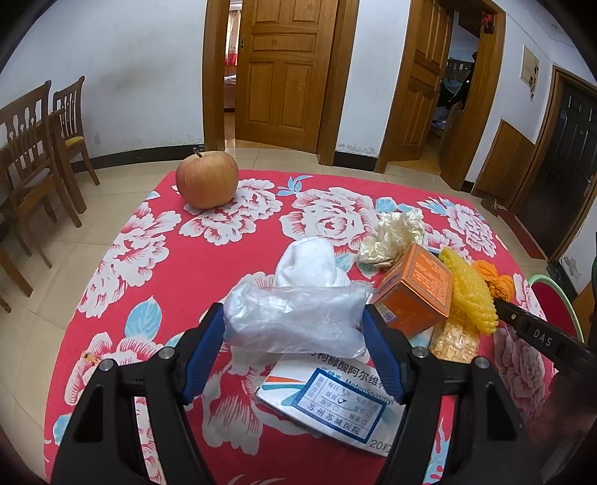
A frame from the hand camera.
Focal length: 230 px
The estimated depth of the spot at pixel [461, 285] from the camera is 5.3 in.
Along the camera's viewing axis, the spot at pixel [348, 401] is 4.0 in out.
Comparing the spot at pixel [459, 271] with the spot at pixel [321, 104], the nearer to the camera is the spot at pixel [459, 271].
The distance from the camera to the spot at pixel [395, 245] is 7.0 in.
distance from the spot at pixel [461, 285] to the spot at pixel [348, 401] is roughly 4.4 in
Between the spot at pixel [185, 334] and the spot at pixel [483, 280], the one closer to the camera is the spot at pixel [185, 334].
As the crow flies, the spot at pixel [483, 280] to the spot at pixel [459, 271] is 1.6 in.
